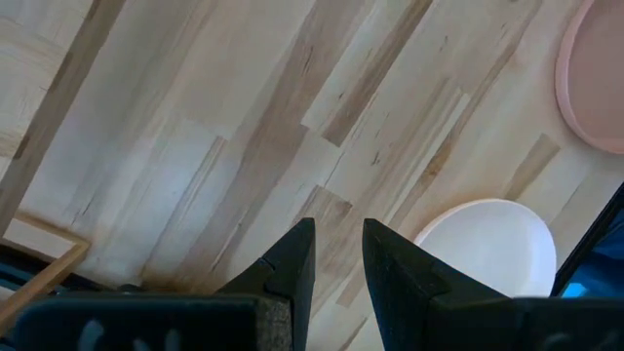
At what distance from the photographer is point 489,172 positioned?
33.3 cm

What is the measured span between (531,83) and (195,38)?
0.328 m

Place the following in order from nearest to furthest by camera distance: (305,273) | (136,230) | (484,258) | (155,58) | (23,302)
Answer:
(305,273) < (23,302) < (155,58) < (136,230) < (484,258)

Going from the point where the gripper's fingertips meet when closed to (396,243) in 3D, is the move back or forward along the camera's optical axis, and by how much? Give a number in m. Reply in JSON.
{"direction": "back", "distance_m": 0.025}

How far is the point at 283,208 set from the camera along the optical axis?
0.302 metres

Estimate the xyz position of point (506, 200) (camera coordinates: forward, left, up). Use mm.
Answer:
(344, -211, -24)

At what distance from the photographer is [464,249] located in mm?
345

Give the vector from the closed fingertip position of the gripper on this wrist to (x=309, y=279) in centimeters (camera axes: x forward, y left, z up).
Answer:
(-2.5, 1.1, -0.8)

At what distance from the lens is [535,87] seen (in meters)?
0.322

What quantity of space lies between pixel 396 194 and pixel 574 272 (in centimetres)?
26.5

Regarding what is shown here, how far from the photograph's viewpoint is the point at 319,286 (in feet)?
1.069

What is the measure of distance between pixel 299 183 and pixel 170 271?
0.147 meters

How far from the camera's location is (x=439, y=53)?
0.975 ft

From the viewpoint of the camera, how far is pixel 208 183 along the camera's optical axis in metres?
0.285

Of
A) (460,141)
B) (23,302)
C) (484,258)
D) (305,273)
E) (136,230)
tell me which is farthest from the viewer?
(484,258)

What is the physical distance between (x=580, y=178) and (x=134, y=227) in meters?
0.473

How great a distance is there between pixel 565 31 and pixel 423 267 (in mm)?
376

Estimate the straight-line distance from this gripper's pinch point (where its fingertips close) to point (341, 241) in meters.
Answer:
0.216

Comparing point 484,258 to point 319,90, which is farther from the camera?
point 484,258

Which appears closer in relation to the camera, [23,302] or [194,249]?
[23,302]

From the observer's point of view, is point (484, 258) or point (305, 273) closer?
point (305, 273)

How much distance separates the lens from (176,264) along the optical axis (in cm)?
29.5

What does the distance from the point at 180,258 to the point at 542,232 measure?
0.378 meters

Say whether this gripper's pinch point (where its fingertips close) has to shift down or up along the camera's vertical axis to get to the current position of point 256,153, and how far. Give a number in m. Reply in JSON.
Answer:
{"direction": "up", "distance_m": 0.041}

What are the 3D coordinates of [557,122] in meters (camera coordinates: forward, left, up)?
(0.336, -0.261, 0.060)

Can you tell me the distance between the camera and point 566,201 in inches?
14.14

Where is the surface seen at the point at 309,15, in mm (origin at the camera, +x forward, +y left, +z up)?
(270, 4, 140)
